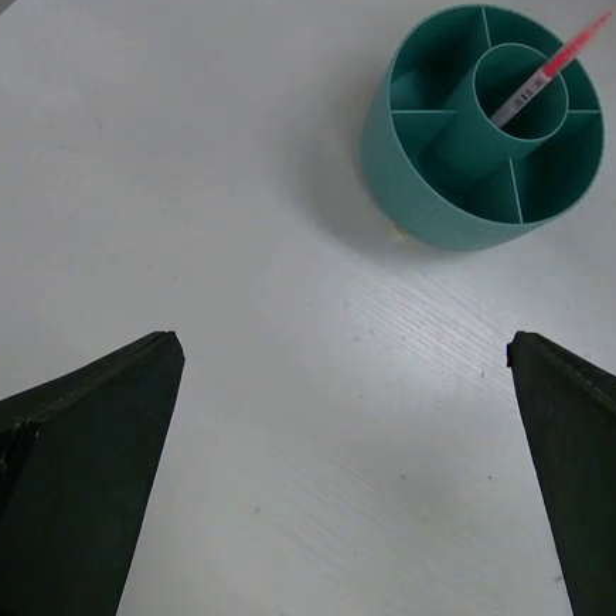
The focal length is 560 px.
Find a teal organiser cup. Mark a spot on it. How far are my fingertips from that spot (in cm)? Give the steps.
Where the fingertips would meet: at (344, 344), depth ≈ 14.9 cm
Teal organiser cup: at (462, 183), depth ≈ 37.6 cm
Forward = object depth - fingertip depth = 37.6 - 14.9 = 22.7 cm
Right of the fingertips ≈ 7.1 cm
Down from the fingertips ≈ -8.5 cm
Distance = √(forward² + right² + down²) = √(22.7² + 7.1² + (-8.5)²) = 25.3 cm
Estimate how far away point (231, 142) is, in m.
0.39
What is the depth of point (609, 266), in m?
0.45
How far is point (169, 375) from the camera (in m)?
0.14
